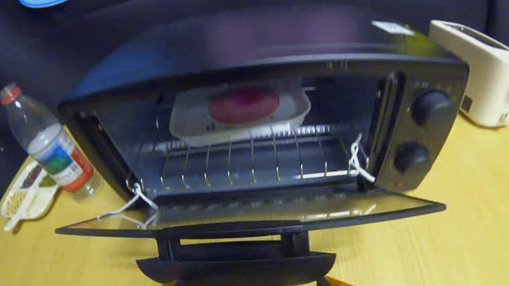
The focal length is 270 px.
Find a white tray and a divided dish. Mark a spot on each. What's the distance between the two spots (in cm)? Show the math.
White tray: pixel (294, 111), depth ≈ 32.1 cm
Divided dish: pixel (28, 197), depth ≈ 29.4 cm
Offset across the image ≈ 41.0 cm
Depth offset = 32.1 − 29.4 = 2.7 cm
Straight-line distance = √(offset across the image² + depth offset²) = √(41.0² + 2.7²) = 41.1 cm
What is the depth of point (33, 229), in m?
0.259
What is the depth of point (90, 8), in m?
0.421
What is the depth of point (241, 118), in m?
0.325
